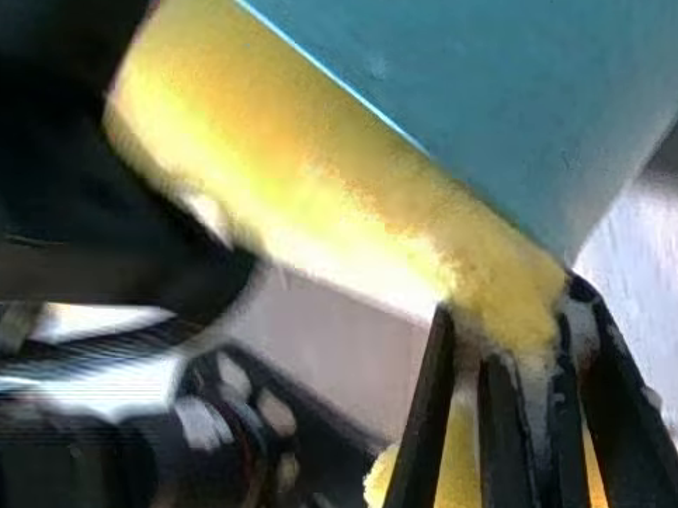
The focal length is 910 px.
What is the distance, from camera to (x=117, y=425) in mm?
567

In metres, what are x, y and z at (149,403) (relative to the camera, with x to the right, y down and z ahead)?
(-0.127, 0.102, 0.620)

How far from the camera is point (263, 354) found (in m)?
0.651

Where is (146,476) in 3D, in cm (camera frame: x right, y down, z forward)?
(-11.8, 13.8, 56.3)

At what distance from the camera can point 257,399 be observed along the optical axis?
0.640 metres

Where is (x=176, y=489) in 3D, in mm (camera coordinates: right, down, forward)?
(-102, 150, 575)

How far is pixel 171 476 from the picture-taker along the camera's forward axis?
0.572 m

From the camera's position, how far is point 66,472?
519 millimetres

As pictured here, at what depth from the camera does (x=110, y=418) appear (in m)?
0.567

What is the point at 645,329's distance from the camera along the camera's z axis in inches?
15.09

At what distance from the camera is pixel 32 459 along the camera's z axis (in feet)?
1.658

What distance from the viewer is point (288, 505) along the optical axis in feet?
2.021
